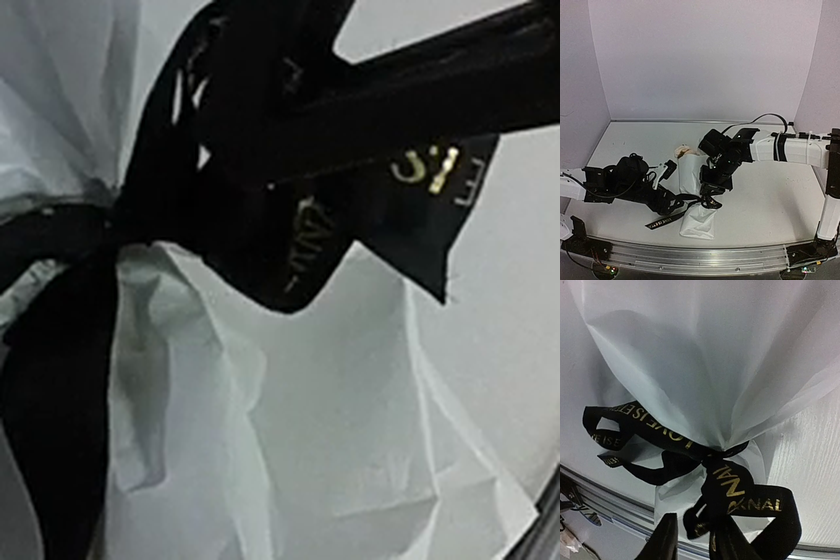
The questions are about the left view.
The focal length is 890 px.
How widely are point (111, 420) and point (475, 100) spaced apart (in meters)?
0.100

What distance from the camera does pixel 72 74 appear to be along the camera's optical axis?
0.193m

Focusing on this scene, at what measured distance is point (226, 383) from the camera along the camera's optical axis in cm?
18.4

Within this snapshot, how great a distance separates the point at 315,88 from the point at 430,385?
0.342 ft

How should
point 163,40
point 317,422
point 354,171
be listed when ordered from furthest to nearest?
point 163,40 > point 317,422 > point 354,171

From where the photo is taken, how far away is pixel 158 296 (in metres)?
0.185

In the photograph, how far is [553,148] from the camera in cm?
35.6

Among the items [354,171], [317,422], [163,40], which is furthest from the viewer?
[163,40]

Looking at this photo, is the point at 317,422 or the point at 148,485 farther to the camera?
the point at 317,422

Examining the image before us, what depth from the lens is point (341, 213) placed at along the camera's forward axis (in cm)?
16.8

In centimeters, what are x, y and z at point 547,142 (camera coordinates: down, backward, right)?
(-5.6, -35.5, 11.1)

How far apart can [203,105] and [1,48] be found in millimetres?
65

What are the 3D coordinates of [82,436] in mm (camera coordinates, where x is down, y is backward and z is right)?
(32, -175, -40)

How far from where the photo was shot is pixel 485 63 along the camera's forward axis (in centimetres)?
11.0

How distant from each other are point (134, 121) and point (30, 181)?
0.111 ft

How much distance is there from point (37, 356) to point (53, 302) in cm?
1.2

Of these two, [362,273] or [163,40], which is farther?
[163,40]

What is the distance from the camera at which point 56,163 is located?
183 mm

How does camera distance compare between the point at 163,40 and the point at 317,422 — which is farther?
the point at 163,40

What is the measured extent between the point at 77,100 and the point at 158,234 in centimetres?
3.7

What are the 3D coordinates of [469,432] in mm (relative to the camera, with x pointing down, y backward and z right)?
(41, -231, 50)

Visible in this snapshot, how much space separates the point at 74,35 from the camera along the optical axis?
0.194 metres

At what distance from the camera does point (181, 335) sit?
0.183 meters
